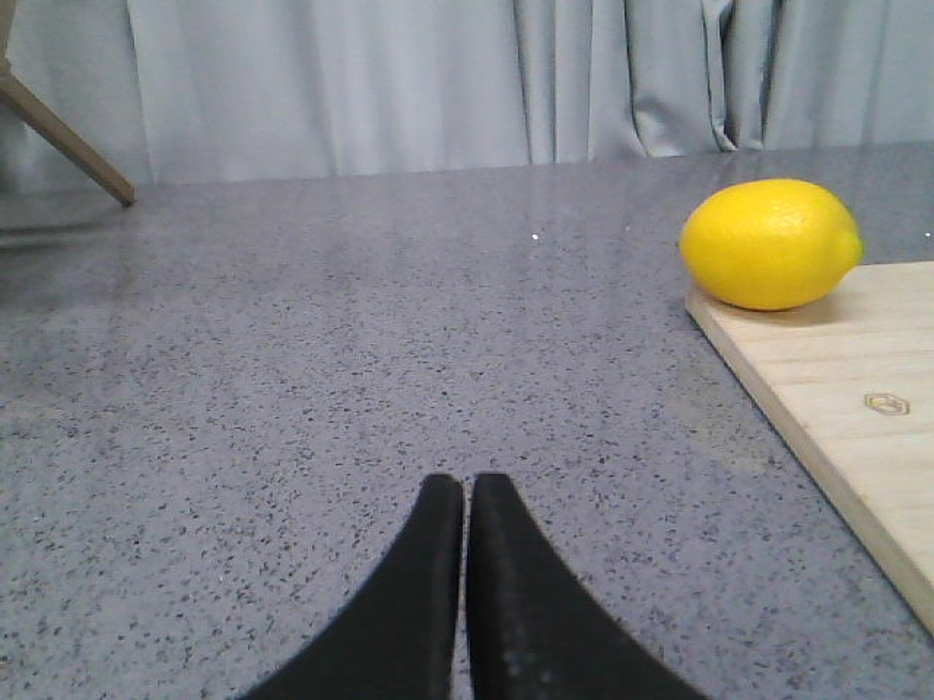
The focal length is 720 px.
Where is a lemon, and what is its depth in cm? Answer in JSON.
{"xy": [769, 244], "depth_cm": 34.2}
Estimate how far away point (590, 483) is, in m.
0.29
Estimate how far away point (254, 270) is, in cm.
52.0
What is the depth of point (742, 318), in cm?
37.3
